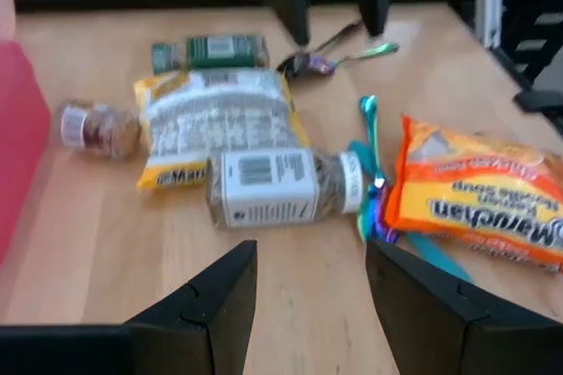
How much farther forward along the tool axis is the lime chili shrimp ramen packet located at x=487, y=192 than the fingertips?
126 mm
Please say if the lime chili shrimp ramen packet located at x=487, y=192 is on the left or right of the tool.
right
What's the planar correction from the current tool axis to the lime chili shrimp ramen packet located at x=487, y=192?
137 mm to the right, 26 mm down
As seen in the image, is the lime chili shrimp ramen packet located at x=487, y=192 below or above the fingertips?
above
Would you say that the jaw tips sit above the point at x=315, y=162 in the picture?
no
